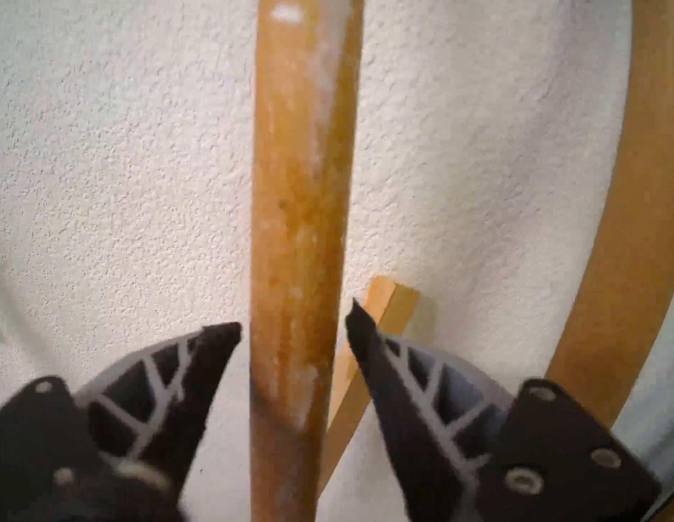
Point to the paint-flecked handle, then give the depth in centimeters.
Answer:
(299, 185), 7.6 centimeters

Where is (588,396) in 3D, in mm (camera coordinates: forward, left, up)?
(111, -85, -46)

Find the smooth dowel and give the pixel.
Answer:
(648, 185)

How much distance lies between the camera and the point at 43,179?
0.17 meters

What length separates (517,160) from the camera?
0.532 feet

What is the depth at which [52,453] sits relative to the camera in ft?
0.15

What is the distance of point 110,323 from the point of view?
0.23m

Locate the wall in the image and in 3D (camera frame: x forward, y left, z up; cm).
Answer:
[88,63], at (13.9, 12.1, 9.8)

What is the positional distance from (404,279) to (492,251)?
0.05 m

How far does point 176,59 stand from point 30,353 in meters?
0.30

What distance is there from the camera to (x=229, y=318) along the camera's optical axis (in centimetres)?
22.0

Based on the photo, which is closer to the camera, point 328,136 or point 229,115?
point 328,136

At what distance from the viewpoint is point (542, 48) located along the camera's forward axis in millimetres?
136

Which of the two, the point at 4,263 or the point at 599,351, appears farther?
the point at 4,263

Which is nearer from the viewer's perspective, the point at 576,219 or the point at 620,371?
the point at 620,371

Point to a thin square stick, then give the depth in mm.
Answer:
(389, 303), 181 mm

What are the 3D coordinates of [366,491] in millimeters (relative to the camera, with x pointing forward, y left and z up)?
(333, -33, -227)

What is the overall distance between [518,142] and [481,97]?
1.11 inches

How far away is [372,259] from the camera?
7.61 inches

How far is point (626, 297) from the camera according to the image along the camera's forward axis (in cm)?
10.0

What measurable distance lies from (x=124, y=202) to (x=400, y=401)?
0.18 meters
